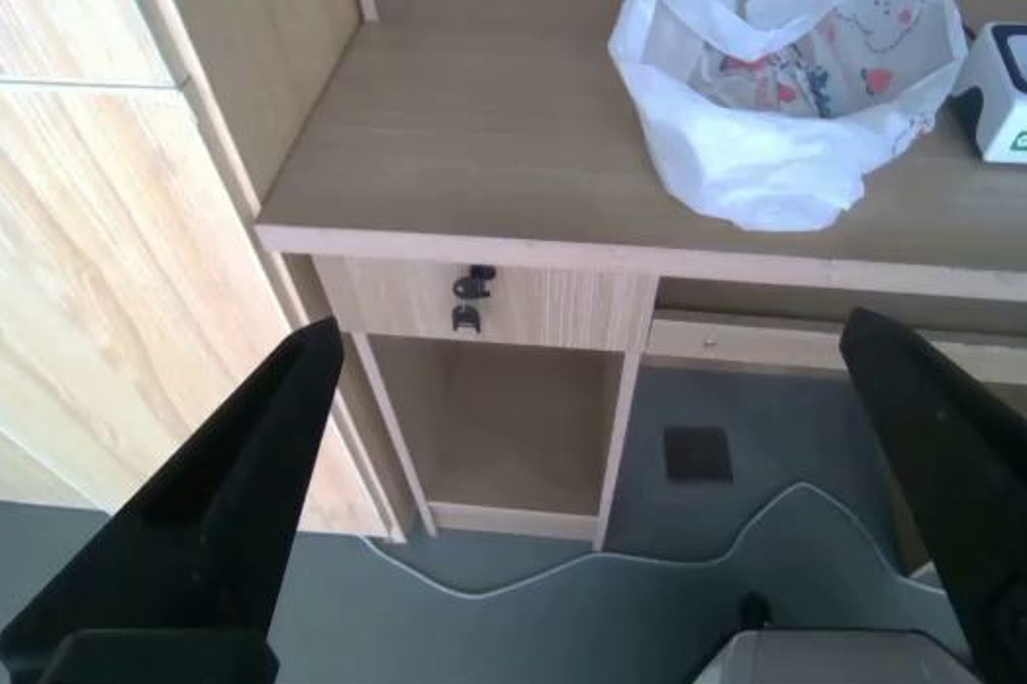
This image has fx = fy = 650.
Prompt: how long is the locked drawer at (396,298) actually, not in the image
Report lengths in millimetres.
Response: 285

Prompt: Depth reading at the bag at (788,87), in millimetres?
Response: 616

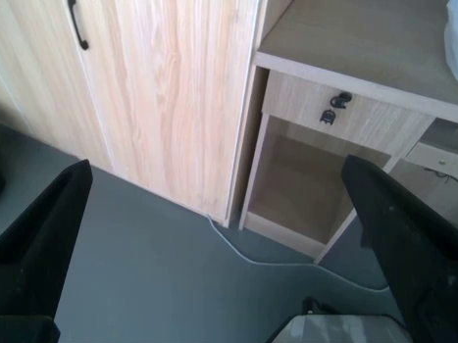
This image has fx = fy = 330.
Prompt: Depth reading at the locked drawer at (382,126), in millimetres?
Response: 608

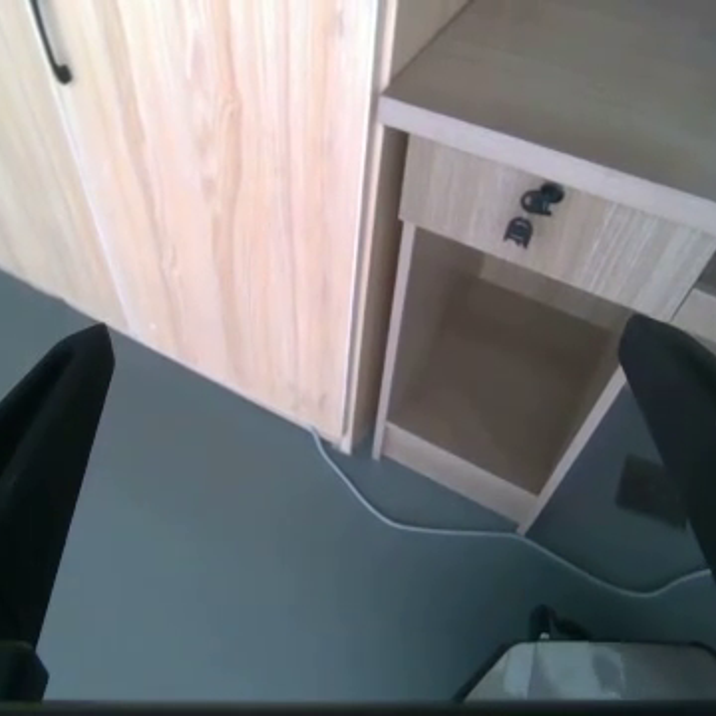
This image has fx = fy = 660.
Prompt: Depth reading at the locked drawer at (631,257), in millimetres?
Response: 619

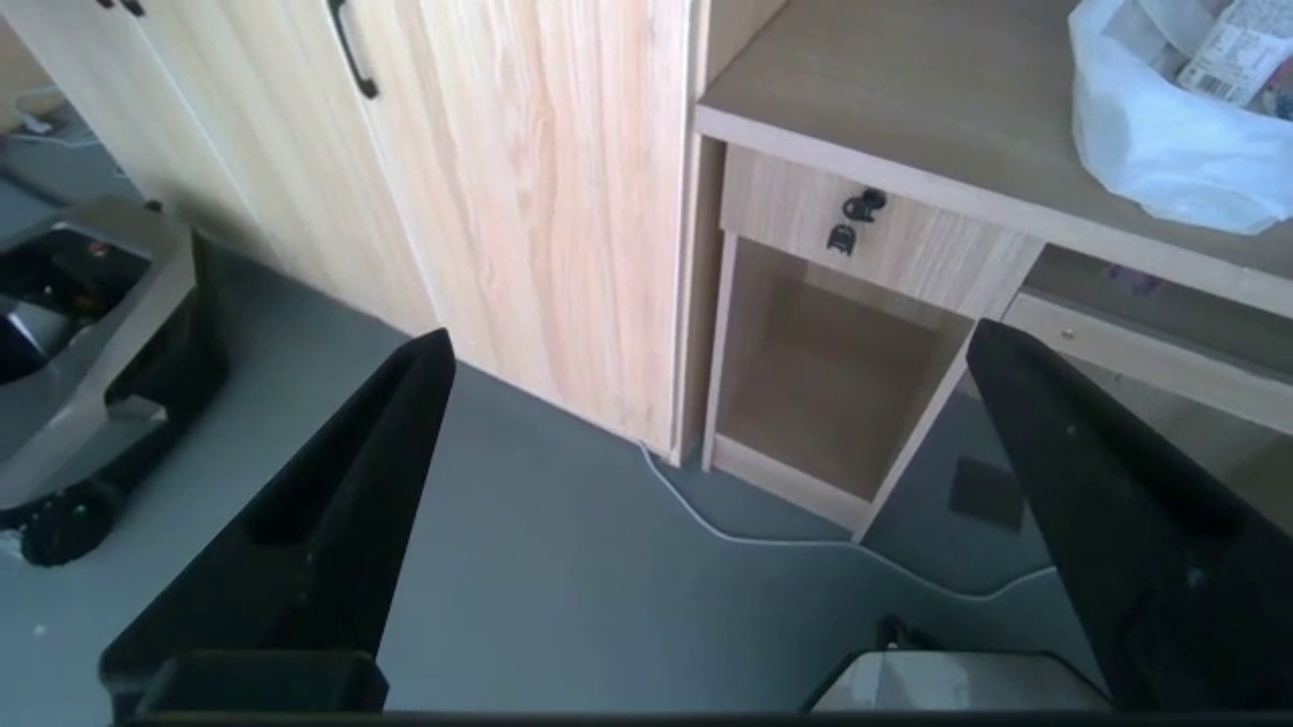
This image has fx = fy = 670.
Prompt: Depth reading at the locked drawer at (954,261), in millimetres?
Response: 619

